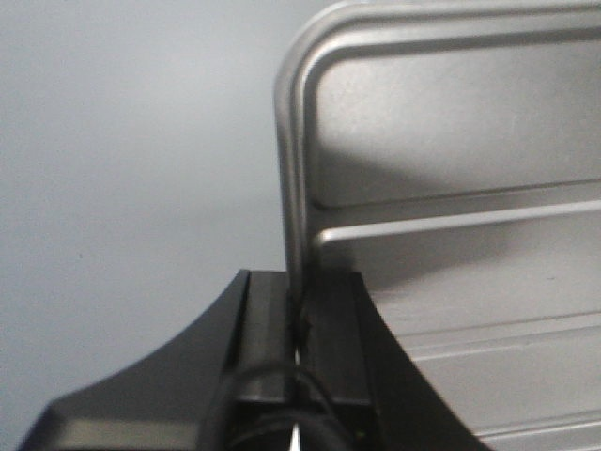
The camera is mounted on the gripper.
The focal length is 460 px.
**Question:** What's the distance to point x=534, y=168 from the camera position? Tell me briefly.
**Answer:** It's roughly 11.9 centimeters from the lens.

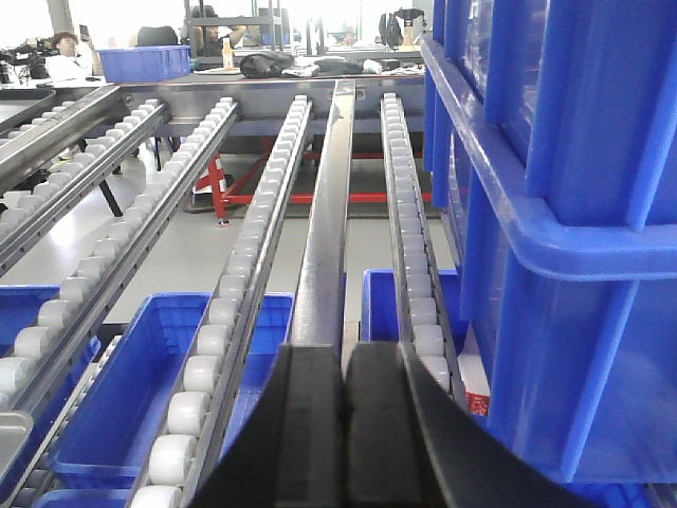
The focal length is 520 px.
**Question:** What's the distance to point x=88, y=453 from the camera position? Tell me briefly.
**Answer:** It's roughly 88.0 centimeters from the lens.

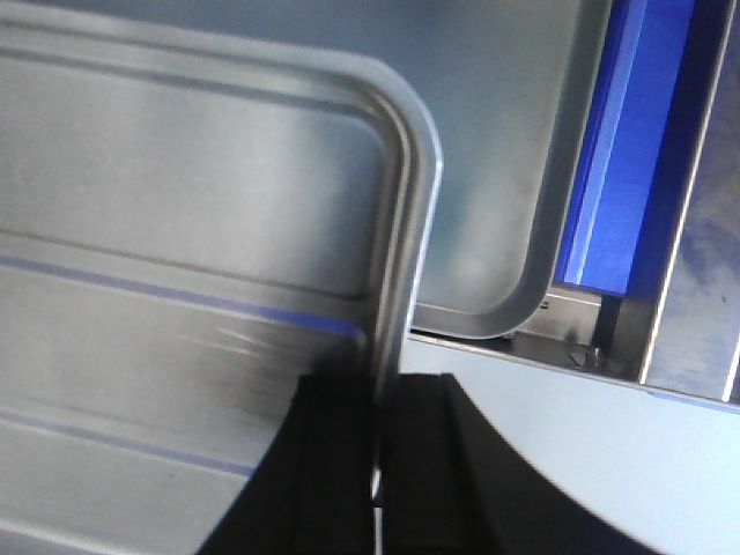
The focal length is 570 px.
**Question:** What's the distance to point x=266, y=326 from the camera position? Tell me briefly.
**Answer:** It's roughly 12.4 centimeters from the lens.

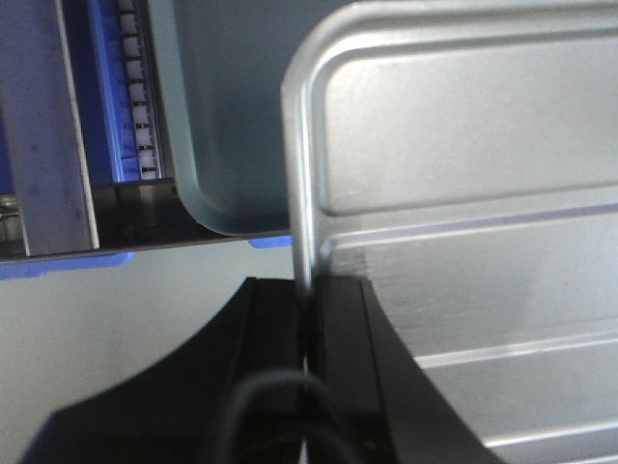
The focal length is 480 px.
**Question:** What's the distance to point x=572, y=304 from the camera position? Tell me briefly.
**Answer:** It's roughly 16.8 centimeters from the lens.

